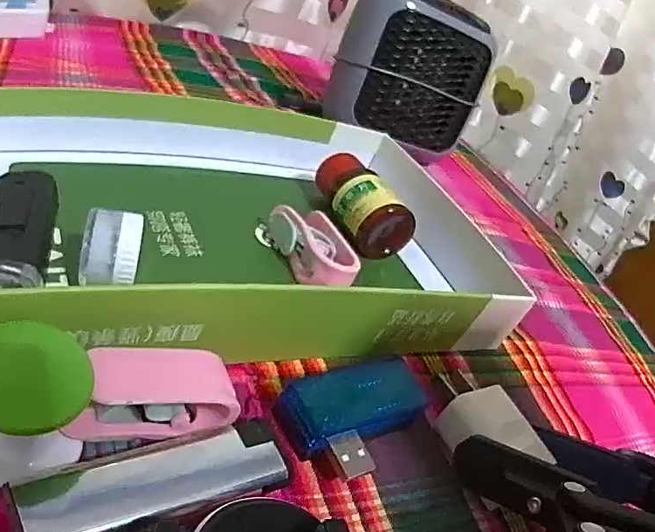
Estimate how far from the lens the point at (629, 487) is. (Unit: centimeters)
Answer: Roughly 16.2cm
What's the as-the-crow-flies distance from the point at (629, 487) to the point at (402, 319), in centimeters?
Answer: Roughly 10.6cm
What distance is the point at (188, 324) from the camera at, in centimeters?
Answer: Roughly 15.0cm
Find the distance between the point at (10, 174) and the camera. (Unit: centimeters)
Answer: Roughly 17.7cm
